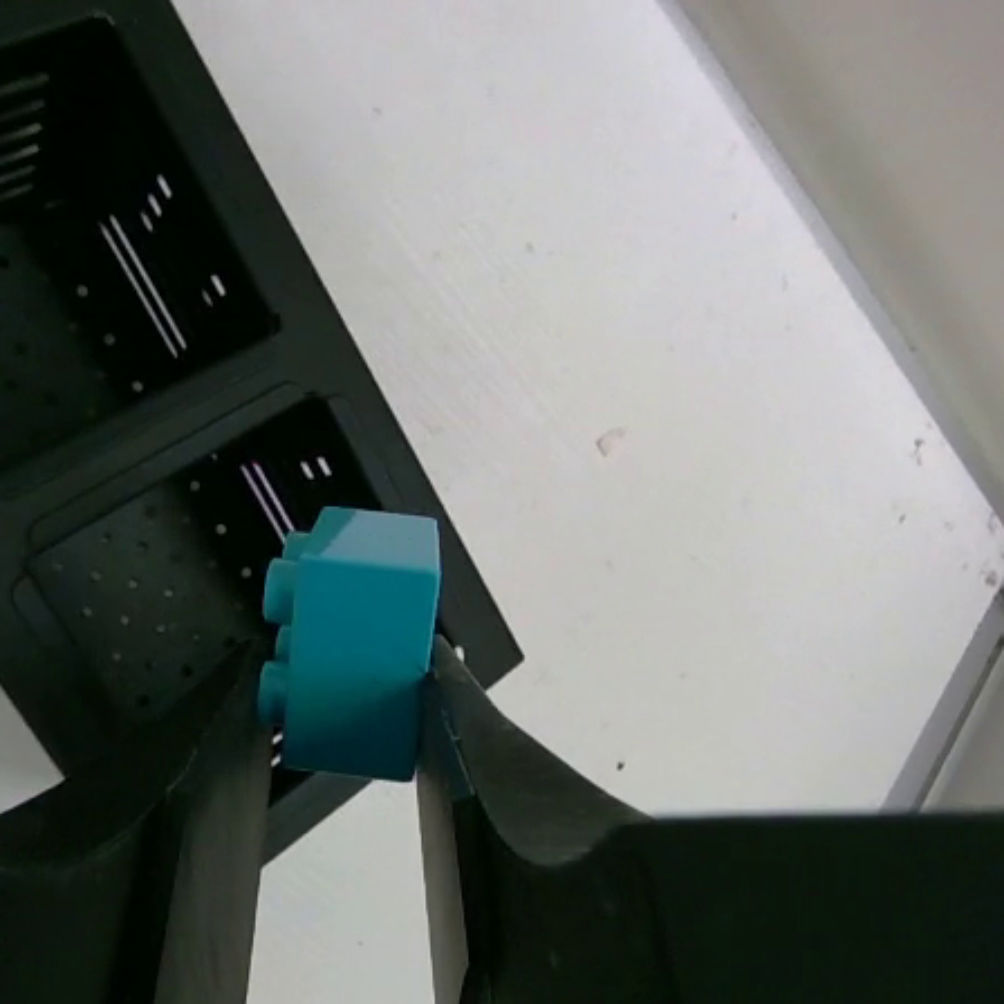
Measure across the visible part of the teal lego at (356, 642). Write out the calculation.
Actual size ≈ 2.2 cm
Endpoints: (278, 633), (429, 651)
Size in the image = √((429 − 278)² + (651 − 633)²) = 152 px
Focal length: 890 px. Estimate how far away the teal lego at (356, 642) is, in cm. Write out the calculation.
Distance from the camera = focal length × actual size ÷ size in the image = 890 × 2.2 ÷ 152 = 12.9 cm
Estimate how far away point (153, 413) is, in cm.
19.0
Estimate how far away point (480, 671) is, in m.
0.223
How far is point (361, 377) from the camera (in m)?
0.211
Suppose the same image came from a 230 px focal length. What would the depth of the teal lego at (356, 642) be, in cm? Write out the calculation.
Distance from the camera = focal length × actual size ÷ size in the image = 230 × 2.2 ÷ 152 = 3.3 cm
